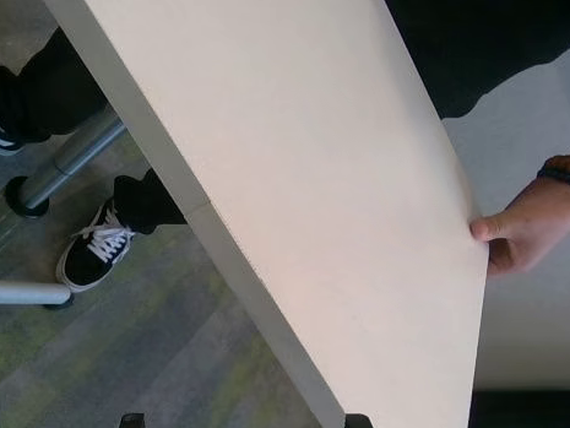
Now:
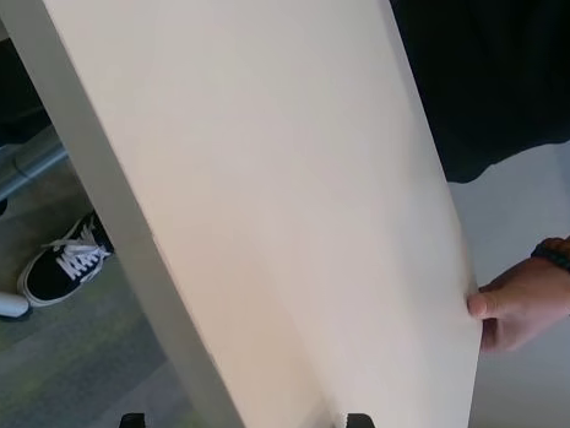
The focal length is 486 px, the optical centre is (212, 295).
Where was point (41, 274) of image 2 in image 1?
[75, 261]
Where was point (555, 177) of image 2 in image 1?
[558, 90]
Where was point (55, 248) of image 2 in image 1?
[85, 235]
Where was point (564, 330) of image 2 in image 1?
out of view
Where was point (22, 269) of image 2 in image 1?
[58, 259]
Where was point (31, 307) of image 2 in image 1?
[72, 293]
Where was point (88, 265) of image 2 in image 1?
[117, 247]
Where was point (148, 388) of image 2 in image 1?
[189, 353]
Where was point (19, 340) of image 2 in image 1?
[66, 325]
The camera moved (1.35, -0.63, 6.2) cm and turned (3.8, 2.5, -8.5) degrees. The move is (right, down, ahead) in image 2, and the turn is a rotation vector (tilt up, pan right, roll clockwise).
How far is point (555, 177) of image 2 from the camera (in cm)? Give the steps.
Same point in image 1: (558, 90)
Lens distortion: too large to triangulate
Estimated depth ≈ 107.6 cm
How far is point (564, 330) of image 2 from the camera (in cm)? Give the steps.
Same point in image 1: out of view, so can't triangulate
Estimated depth ≈ 119.7 cm
